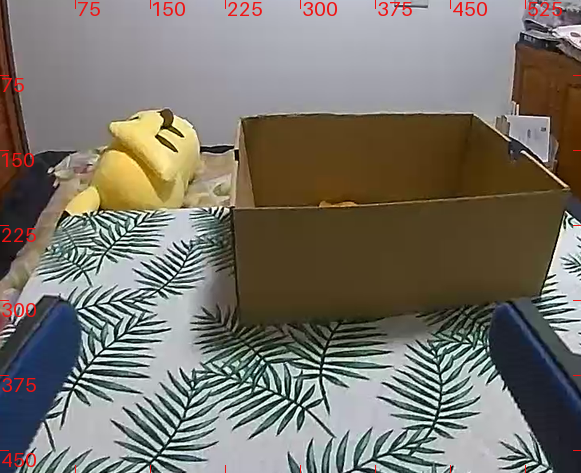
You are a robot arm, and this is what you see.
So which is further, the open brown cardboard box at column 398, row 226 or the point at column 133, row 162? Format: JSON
{"answer": "point at column 133, row 162"}
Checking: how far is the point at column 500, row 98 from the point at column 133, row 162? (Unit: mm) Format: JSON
{"answer_mm": 2002}
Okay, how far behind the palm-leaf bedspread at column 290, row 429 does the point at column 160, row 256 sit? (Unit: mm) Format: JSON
{"answer_mm": 197}
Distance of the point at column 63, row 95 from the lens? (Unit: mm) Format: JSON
{"answer_mm": 2074}
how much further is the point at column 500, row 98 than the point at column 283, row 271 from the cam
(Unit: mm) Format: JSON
{"answer_mm": 1911}
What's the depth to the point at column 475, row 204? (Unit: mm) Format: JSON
{"answer_mm": 393}
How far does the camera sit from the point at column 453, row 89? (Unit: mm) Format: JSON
{"answer_mm": 2276}
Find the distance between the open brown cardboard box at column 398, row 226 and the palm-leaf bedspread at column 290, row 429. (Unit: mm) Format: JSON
{"answer_mm": 182}
